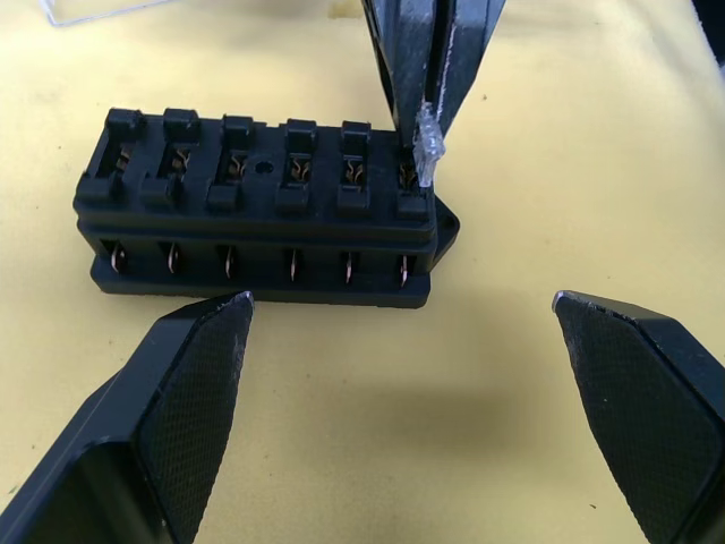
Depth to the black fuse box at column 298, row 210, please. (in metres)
0.106

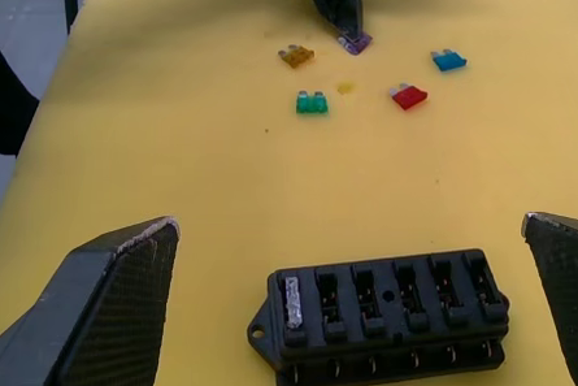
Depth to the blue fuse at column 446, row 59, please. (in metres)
0.335

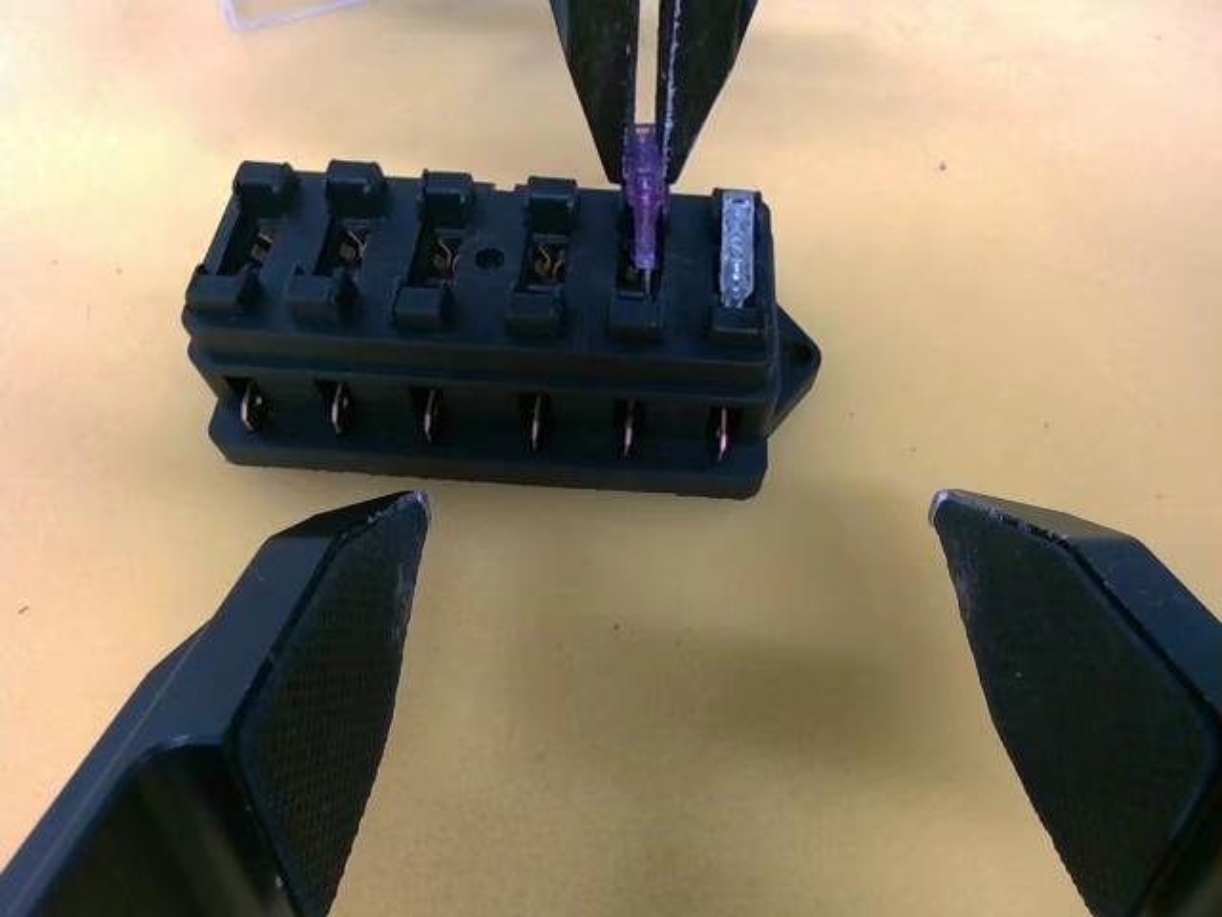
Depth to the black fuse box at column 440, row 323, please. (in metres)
0.107

